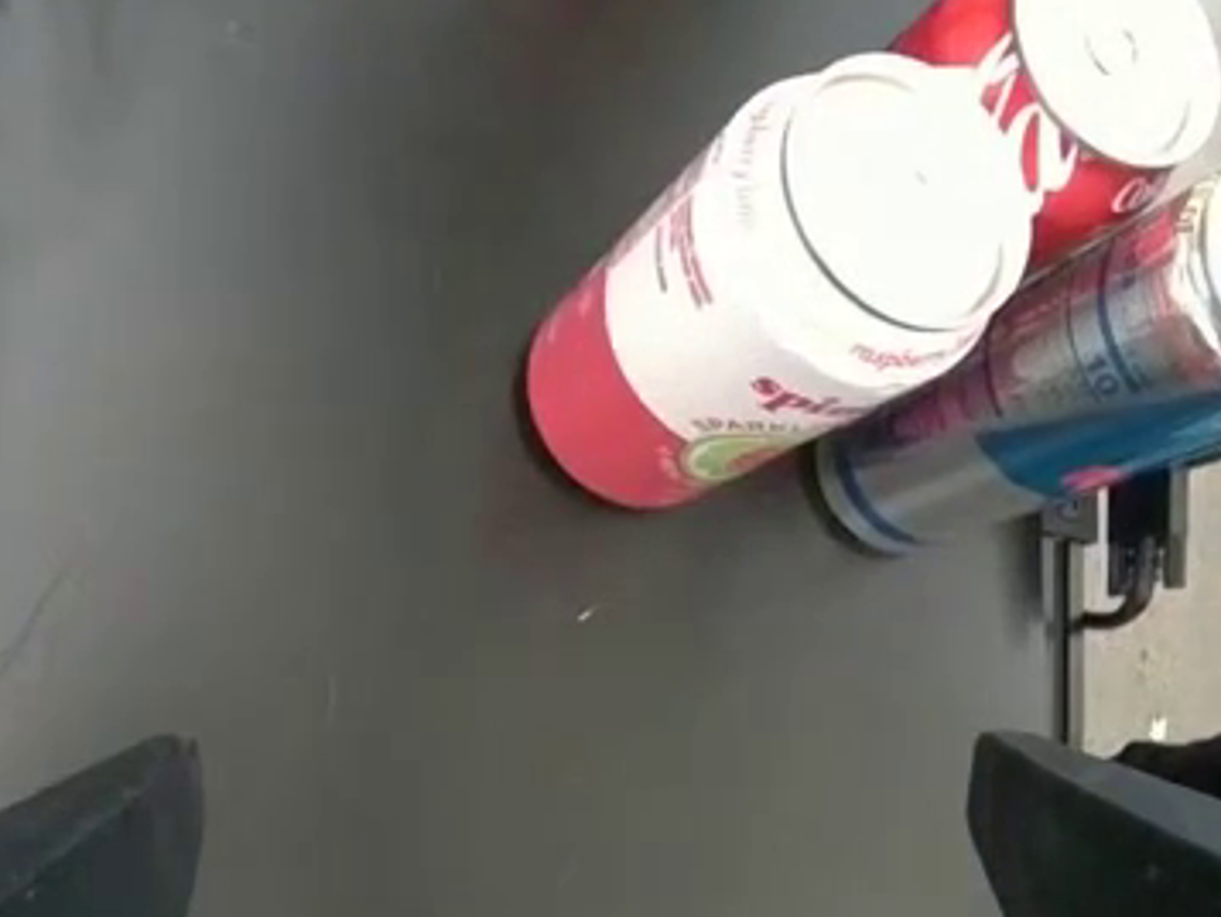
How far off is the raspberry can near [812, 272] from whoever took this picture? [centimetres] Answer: The camera is 20.1 centimetres from the raspberry can near [812, 272].
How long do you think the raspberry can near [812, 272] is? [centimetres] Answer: Best guess, 12.4 centimetres.
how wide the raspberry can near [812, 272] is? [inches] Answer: roughly 2.3 inches
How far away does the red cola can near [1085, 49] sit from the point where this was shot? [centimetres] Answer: The camera is 21.9 centimetres from the red cola can near [1085, 49].
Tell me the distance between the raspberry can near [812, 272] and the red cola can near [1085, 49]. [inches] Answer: Looks like 3.2 inches.
